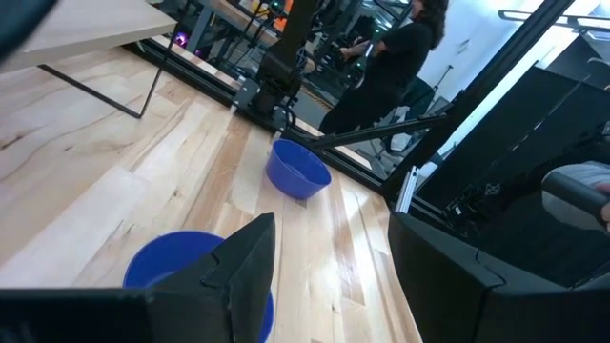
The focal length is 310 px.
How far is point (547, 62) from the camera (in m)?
3.374
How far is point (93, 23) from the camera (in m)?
0.252
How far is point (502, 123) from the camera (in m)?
2.675
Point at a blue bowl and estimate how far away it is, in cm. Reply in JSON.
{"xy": [308, 168], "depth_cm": 60.6}
